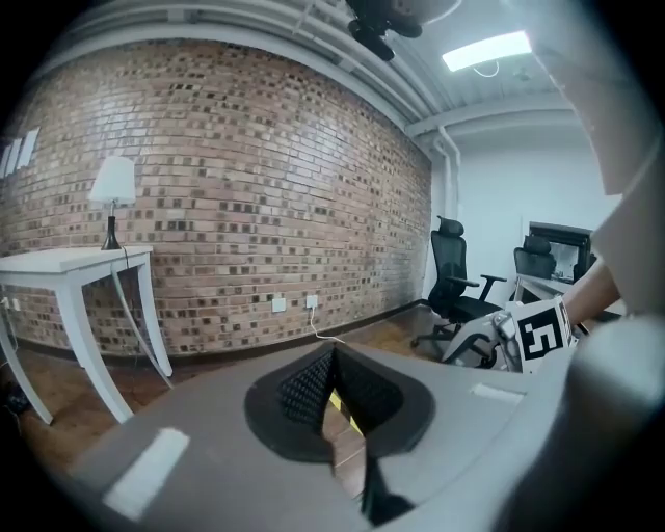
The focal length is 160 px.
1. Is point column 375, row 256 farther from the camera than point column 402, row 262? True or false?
False
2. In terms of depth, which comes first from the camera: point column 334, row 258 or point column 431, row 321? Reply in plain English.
The nearer one is point column 334, row 258.
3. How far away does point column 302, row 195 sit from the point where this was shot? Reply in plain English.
Close to 1.01 metres.
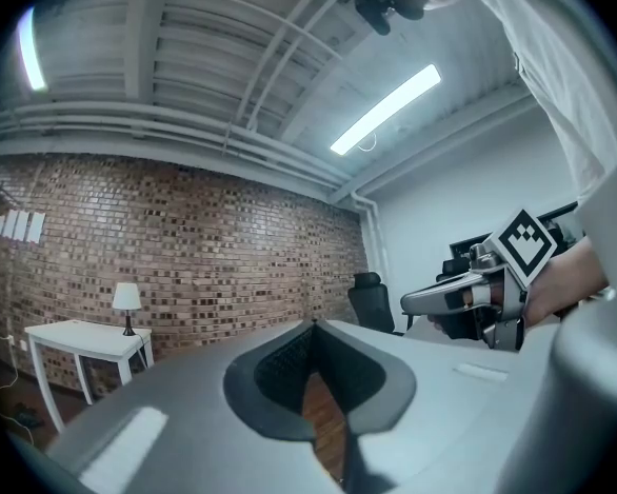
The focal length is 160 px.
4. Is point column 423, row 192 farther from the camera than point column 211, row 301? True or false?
True
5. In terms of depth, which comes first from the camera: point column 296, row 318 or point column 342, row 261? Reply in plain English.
The nearer one is point column 296, row 318.
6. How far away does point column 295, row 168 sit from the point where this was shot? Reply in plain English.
Close to 2.16 metres.
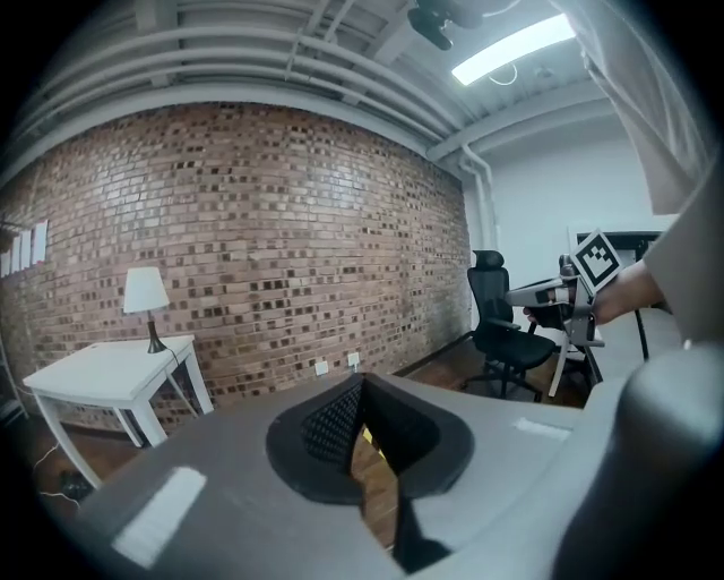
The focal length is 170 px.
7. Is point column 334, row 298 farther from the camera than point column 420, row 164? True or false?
False
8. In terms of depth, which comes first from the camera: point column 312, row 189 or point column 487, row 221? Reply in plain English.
The nearer one is point column 312, row 189.
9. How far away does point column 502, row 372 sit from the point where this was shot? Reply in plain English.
Close to 1.09 metres.
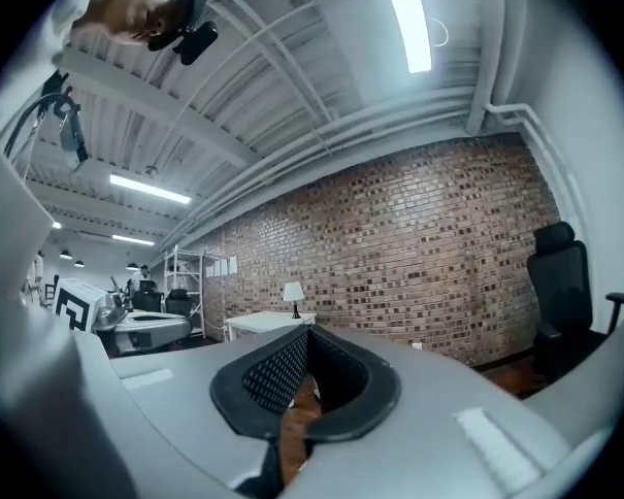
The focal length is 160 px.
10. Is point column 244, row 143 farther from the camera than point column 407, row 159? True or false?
True
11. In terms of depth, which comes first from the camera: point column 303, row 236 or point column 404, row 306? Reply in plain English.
The nearer one is point column 404, row 306.
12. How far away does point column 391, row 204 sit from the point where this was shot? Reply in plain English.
Close to 1.45 metres.
